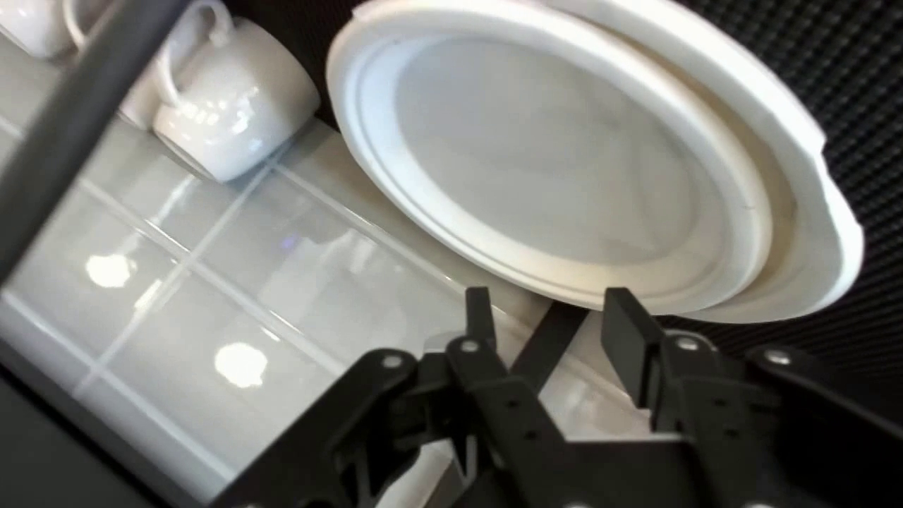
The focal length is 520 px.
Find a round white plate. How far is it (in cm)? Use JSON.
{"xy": [550, 155], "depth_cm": 25.8}
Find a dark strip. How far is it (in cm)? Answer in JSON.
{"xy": [547, 345], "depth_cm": 37.9}
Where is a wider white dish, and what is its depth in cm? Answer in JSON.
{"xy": [822, 229], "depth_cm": 17.4}
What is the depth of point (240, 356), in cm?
39.3
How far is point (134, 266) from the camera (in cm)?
40.6
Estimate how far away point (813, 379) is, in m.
0.109
